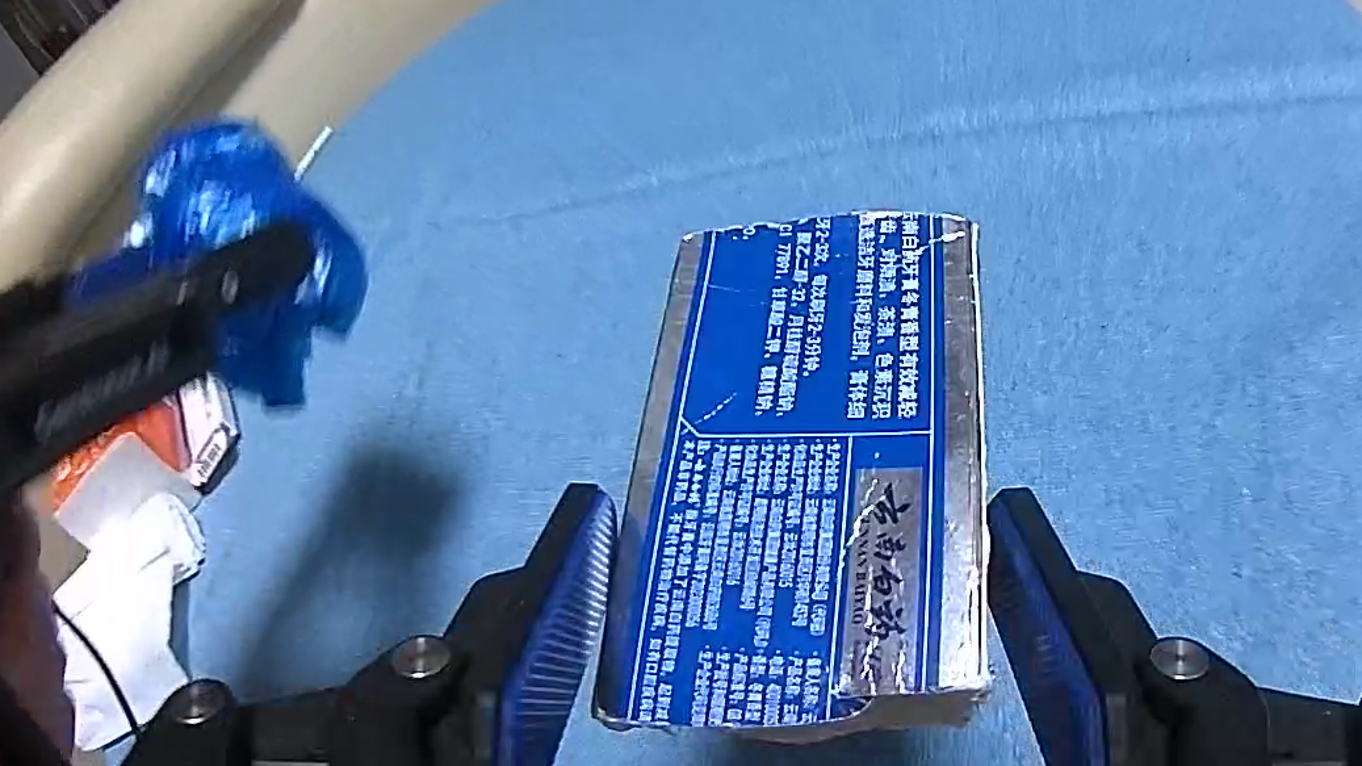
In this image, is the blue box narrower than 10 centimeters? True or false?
True.
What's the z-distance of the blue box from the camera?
In camera coordinates, the blue box has a depth of 11.1 centimeters.
